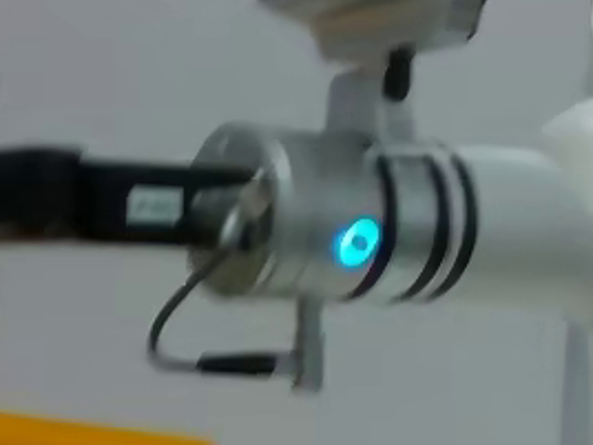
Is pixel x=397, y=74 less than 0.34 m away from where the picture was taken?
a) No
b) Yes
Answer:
a
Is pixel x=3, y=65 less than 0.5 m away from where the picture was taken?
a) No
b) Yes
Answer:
a
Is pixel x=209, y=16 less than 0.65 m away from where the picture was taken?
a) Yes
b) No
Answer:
b
